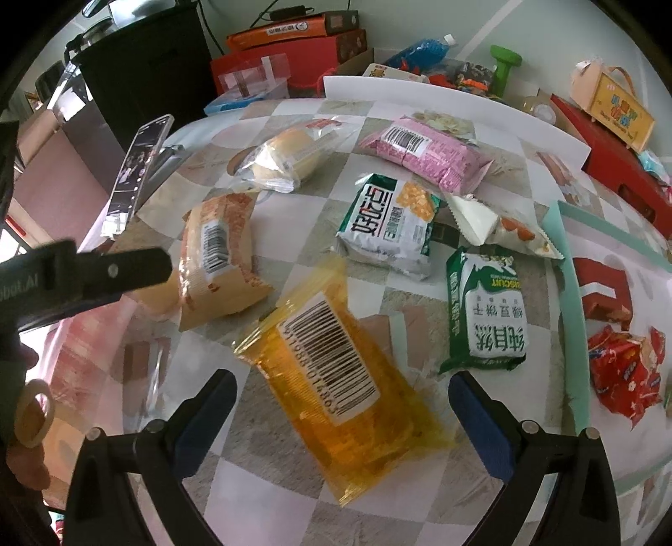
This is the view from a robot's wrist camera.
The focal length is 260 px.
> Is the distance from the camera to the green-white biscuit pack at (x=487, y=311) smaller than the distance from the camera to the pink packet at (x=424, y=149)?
yes
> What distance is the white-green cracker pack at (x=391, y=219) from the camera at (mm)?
151 millimeters
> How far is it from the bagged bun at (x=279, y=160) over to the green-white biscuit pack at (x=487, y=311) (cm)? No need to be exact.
17 centimeters
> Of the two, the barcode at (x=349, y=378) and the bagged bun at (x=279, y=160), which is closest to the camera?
the barcode
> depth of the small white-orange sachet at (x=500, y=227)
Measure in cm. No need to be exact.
13 centimeters
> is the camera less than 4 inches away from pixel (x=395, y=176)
no
